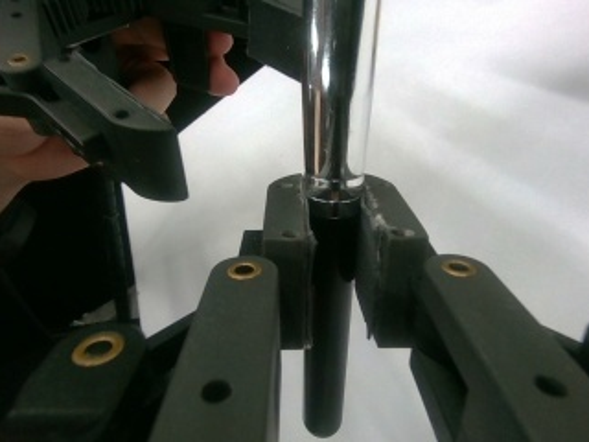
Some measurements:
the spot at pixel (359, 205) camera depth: 9.6cm
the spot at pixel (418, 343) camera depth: 7.7cm
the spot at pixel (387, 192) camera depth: 9.9cm
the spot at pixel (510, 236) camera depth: 17.3cm
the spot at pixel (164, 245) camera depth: 32.3cm
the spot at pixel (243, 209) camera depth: 29.7cm
